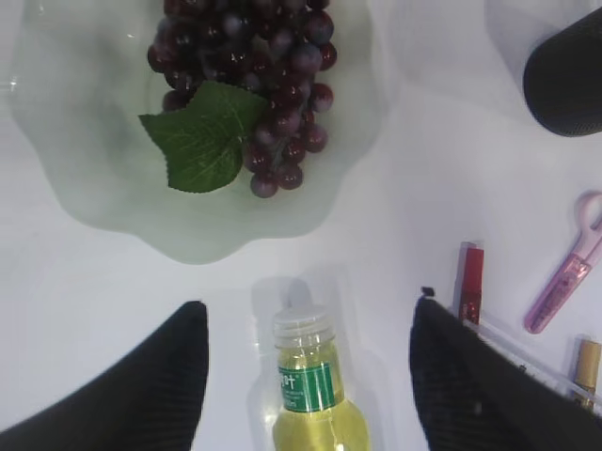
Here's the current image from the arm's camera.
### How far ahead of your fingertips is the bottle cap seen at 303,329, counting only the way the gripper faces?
Roughly 0.154 meters.

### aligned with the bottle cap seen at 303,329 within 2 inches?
No.

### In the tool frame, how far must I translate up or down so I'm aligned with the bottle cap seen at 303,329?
Down by 0.109 meters.

